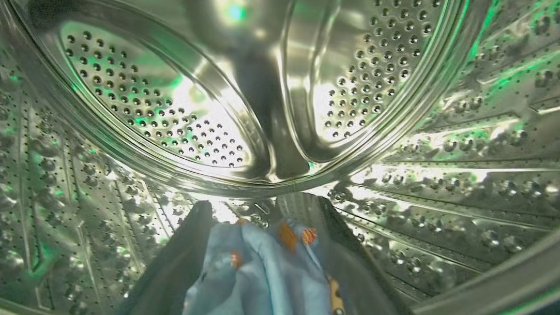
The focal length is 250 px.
Between the drum @ (156, 114) and the point at (391, 244), the object deeper in the scene is the drum @ (156, 114).
Between the point at (391, 244) and the drum @ (156, 114), the distance is 341 mm.
Looking at the point at (169, 64) and the point at (453, 205), the camera sits closer to the point at (453, 205).
In the comparison between the point at (151, 78) and the point at (342, 192), the closer to the camera is the point at (151, 78).
Between the point at (438, 273) and the point at (114, 235), the one lying at greater depth is the point at (114, 235).
